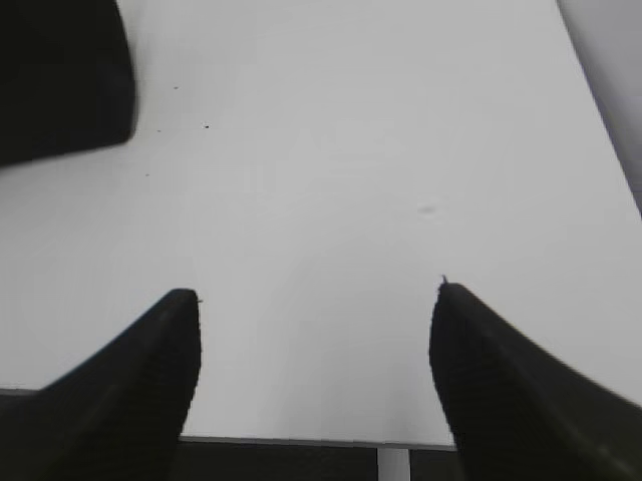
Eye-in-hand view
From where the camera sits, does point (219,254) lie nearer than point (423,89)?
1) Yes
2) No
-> 1)
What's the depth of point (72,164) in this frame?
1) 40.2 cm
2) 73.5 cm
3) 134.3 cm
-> 1)
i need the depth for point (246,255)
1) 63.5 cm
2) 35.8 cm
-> 2)
